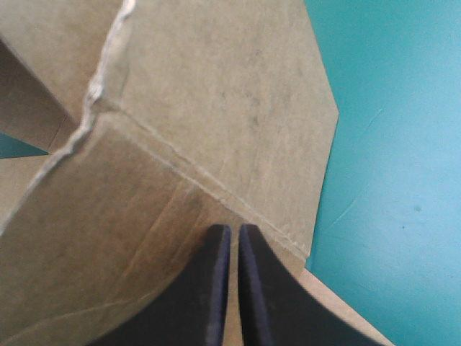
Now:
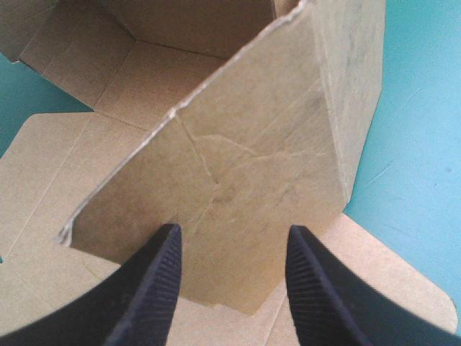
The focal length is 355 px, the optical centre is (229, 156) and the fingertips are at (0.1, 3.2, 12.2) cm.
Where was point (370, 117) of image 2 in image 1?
[326, 151]
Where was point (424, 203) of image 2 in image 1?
[391, 251]
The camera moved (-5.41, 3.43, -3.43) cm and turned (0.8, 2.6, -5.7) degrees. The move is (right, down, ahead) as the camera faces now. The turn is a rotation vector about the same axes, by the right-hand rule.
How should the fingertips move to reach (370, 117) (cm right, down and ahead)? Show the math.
Same point in image 1: (326, 151)
Lens distortion: small
Without the rotation = (326, 151) rotated by (-0.8, -2.6, 5.7) degrees = (309, 165)
Disparity in x = 309 - 370 = -61 px
Pixels from centre = 309 - 229 = 80 px
Depth = (focal length * move right - pixels from centre * move ahead) / disparity = (355 * (-5.41) - 80 * (-3.43)) / (-61) = (-1920.55 - (-274.4)) / (-61) = -1646.15 / (-61) = 27.0 cm
Right of the camera = (x - centre x) * depth / focal length = (370 - 229) * 27.0 / 355 = 10.7 cm
Down from the camera = (y - centre y) * depth / focal length = (117 - 156) * 27.0 / 355 = -3.0 cm
Offset = (right, down, depth) - fingertips = (10.7, -3.0, 27.0) - (0.1, 3.2, 12.2) = (10.6, -6.2, 14.8) cm
Between the fingers? no
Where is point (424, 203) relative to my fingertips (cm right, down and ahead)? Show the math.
Same point in image 1: (391, 251)
Lens distortion: small
Without the rotation = (391, 251) rotated by (-0.8, -2.6, 5.7) degrees = (362, 269)
Disparity in y = 269 - 203 = 66 px
Pixels from centre = 269 - 156 = 113 px
Depth = (focal length * move down - pixels from centre * move ahead) / disparity = (355 * 3.43 - 113 * (-3.43)) / 66 = (1217.65 - (-387.59)) / 66 = 1605.24 / 66 = 24.3 cm
Right of the camera ~ 13.1 cm
Down from the camera ~ 3.2 cm
Offset = (right, down, depth) - fingertips = (13.1, 3.2, 24.3) - (0.1, 3.2, 12.2) = (13.0, 0.0, 12.1) cm
Between the fingers? no
